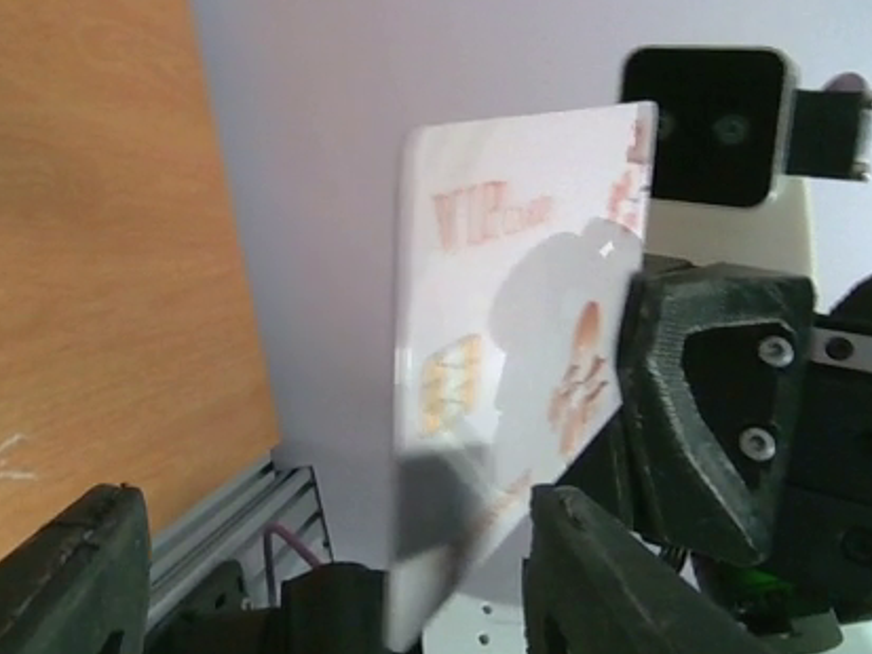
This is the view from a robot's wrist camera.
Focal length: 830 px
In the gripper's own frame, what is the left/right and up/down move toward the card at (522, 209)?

2.0 centimeters to the right, then 3.5 centimeters up

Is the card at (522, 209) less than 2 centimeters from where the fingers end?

No

